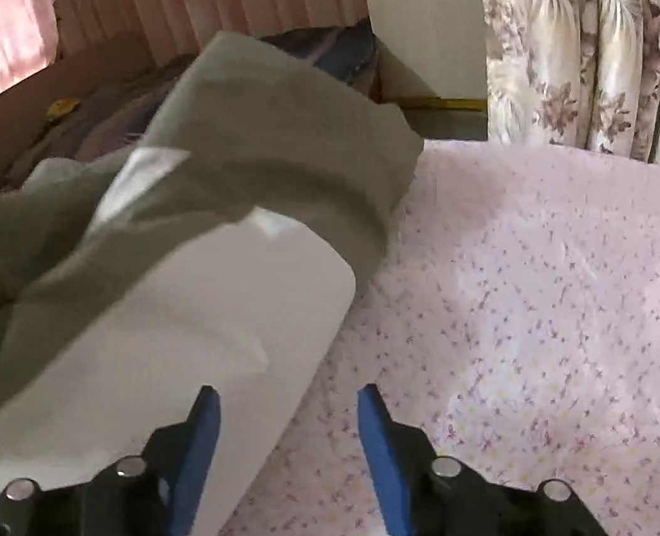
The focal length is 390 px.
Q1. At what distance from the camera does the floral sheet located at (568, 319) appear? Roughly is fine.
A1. About 22 cm.

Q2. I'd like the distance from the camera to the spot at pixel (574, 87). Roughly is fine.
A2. The depth is 33 cm.

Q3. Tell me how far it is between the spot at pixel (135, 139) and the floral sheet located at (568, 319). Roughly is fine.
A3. roughly 167 cm

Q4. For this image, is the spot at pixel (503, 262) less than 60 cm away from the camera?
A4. Yes.

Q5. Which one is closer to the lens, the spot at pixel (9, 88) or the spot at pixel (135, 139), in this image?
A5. The spot at pixel (135, 139) is nearer the lens.

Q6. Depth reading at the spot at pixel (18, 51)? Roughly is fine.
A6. The spot at pixel (18, 51) sits about 182 cm away.

